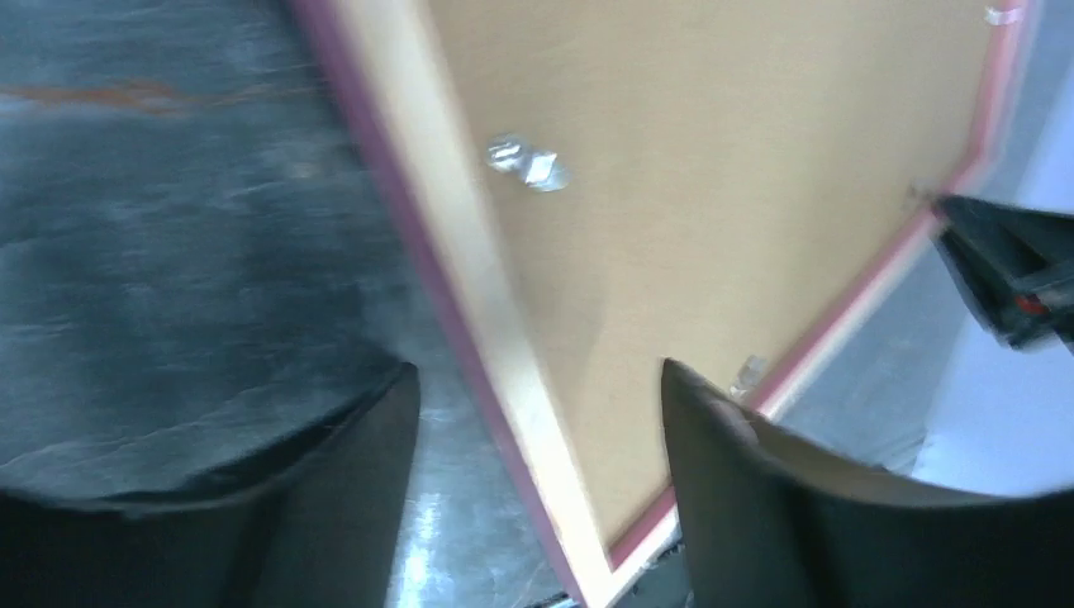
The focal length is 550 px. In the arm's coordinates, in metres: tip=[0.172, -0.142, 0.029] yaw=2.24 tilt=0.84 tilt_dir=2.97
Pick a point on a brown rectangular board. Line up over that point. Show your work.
Brown rectangular board: at (747, 123)
Spot straight below the gripper: (507, 356)
Gap right in the picture ≈ 0.123 m
Gap up in the picture ≈ 0.060 m
Picture right, in the arm's axes = (cos(yaw), sin(yaw)) = (cos(2.24), sin(2.24)) = (-0.620, 0.784)
Picture up, in the arm's axes = (-sin(yaw), cos(yaw)) = (-0.784, -0.620)
Move = gap right × picture right + gap up × picture up = 0.123 × (-0.620, 0.784) + 0.060 × (-0.784, -0.620) = (-0.123, 0.059) m
New position = tip + move = (0.172, -0.142) + (-0.123, 0.059) = (0.049, -0.083) m
Length of the move = √((-0.123)² + 0.059²) = 0.136 m
Already lined up (within 0.02 m)? 0.136 ≥ 0.02, so no
